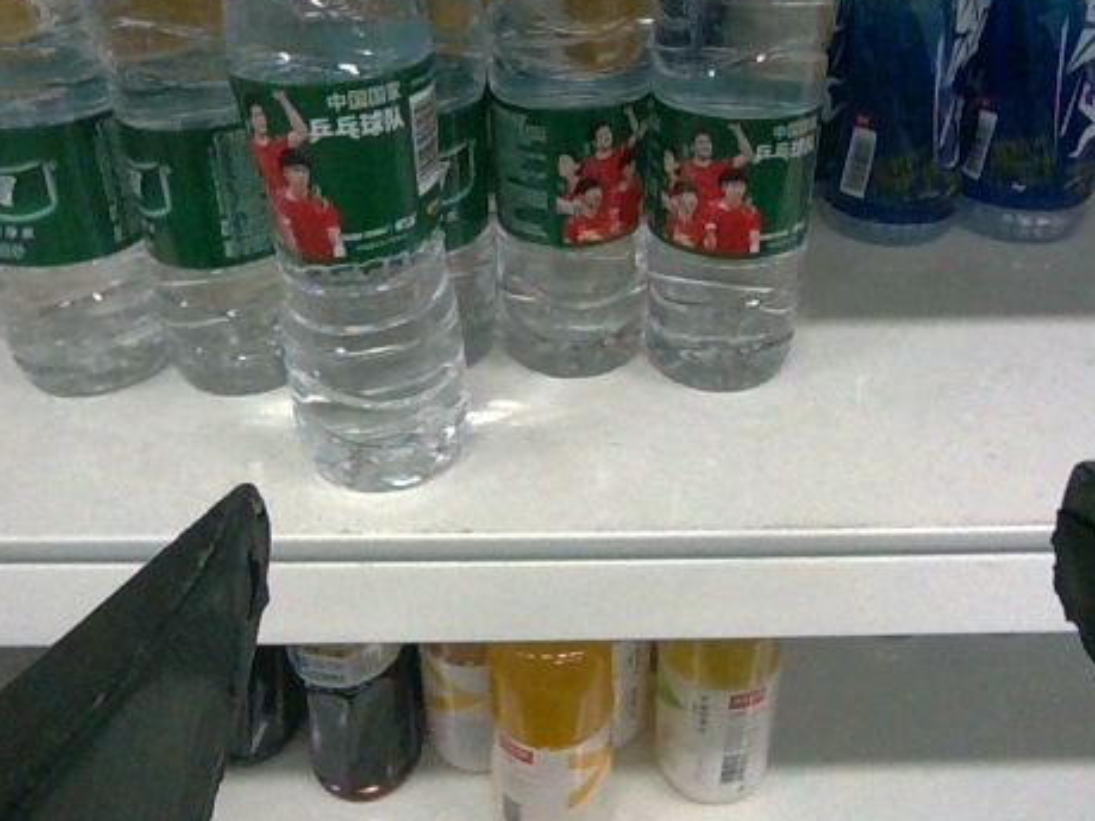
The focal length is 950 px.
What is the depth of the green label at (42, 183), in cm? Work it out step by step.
Real span ~ 5.3 cm
Edges: (29, 127), (61, 266)
Apparent span = sqrt((61 - 29)**2 + (266 - 127)**2) = 143 px
Depth = focal length * real span / apparent span = 950 * 5.3 / 143 = 35.2 cm
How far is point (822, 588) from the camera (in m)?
0.314
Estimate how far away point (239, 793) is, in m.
0.541
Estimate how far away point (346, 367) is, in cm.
30.7
